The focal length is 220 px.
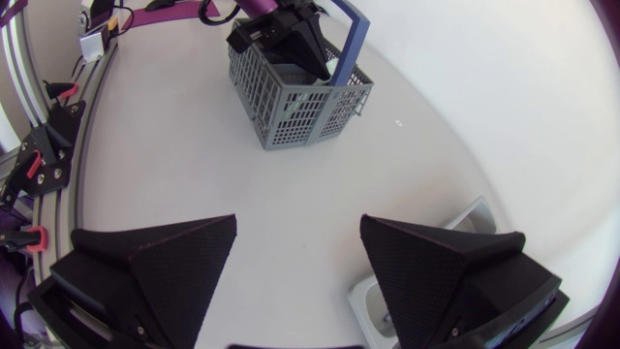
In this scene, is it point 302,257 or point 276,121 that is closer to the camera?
point 302,257

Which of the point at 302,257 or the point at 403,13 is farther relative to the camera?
the point at 403,13

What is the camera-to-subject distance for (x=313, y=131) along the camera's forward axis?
31.1 centimetres

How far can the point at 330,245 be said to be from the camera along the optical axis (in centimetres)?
25.9

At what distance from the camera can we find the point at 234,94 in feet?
1.207

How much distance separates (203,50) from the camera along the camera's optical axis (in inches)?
16.98

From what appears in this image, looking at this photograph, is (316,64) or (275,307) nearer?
(275,307)

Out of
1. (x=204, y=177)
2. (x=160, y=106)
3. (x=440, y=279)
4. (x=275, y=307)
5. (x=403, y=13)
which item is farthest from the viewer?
(x=403, y=13)

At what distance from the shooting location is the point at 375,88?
544 mm

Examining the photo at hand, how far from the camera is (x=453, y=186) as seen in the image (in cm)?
41.4

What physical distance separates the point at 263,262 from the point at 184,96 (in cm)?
29.7

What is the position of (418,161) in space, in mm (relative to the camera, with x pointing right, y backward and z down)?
(248, -418, -4)

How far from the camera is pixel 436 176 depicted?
0.409 m

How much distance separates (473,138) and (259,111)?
63.9 cm

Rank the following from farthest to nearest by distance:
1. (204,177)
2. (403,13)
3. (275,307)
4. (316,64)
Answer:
(403,13), (204,177), (316,64), (275,307)

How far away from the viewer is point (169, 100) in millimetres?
316

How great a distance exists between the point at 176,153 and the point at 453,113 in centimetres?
74.2

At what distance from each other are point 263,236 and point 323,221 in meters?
0.080

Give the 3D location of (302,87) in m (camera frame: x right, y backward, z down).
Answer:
(0.002, -0.232, -0.083)

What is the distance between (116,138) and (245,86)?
0.726 feet

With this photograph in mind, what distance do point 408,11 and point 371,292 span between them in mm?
848

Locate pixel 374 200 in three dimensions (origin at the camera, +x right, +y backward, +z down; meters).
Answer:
(0.112, -0.321, 0.056)

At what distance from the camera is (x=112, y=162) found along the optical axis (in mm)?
224
